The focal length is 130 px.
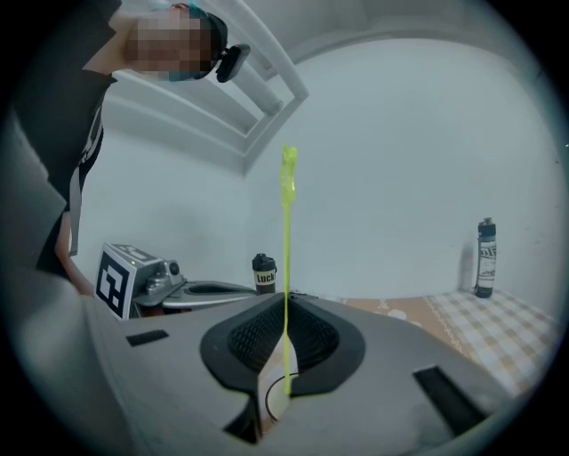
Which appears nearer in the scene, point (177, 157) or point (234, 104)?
point (177, 157)

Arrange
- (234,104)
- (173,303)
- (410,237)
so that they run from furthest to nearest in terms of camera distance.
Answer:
(234,104), (410,237), (173,303)

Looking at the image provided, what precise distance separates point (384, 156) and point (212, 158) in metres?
0.883

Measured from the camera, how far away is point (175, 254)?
50.1 cm

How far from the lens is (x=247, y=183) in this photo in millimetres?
848

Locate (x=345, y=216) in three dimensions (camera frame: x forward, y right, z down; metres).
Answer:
(0.524, 0.248, -0.037)

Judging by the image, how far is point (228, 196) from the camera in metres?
0.767

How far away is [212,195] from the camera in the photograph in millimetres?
688

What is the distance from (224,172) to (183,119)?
0.404 m

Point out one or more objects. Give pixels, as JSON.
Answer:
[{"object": "star stick", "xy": [286, 250]}]

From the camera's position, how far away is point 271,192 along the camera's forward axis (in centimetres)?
73.4

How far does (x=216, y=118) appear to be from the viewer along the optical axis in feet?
2.316

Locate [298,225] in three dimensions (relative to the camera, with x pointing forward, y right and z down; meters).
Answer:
(0.636, 0.062, -0.001)

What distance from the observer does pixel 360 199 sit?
49.4 cm

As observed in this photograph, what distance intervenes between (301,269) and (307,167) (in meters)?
0.492

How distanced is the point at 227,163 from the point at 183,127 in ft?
1.106

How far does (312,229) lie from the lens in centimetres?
59.8
